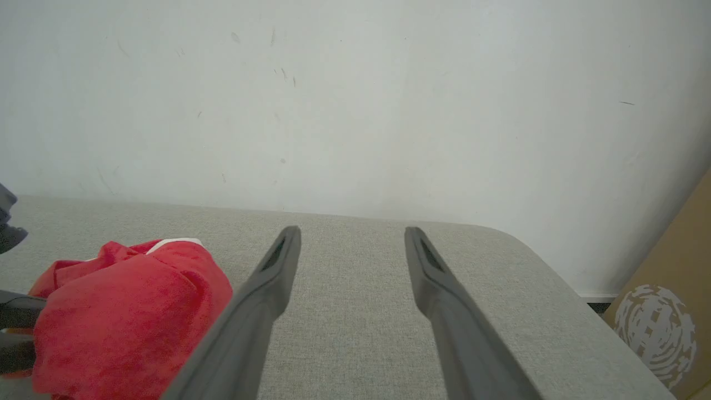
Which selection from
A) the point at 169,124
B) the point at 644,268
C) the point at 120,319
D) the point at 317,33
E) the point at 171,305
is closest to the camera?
the point at 120,319

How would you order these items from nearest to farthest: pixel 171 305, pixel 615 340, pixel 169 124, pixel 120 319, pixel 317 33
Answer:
1. pixel 120 319
2. pixel 171 305
3. pixel 615 340
4. pixel 317 33
5. pixel 169 124

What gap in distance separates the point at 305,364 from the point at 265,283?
0.17 m

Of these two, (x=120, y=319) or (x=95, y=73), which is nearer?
(x=120, y=319)

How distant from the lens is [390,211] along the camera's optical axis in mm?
600

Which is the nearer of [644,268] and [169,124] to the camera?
[169,124]

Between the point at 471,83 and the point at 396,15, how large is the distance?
0.556ft

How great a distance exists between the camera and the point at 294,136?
0.53 meters

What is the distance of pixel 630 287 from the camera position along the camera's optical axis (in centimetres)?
64.5

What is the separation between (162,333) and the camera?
0.18 m

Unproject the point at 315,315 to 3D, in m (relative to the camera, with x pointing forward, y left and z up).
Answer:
(0.259, 0.039, -0.090)

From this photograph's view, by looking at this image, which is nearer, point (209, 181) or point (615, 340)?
point (615, 340)

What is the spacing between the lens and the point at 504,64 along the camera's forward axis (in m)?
0.46

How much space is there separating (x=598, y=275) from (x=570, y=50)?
55.0cm

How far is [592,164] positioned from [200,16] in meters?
0.78

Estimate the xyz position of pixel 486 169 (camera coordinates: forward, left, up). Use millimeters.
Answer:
(552, -263, 104)

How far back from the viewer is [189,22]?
17.10 inches

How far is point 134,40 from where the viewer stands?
44.5 centimetres

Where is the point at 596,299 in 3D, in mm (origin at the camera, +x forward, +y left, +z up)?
(694, -630, -207)

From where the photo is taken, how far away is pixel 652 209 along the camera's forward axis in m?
0.59

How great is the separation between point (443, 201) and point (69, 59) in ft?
2.48

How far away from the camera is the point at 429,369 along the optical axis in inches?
8.73

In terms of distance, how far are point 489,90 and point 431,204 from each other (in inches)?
9.30
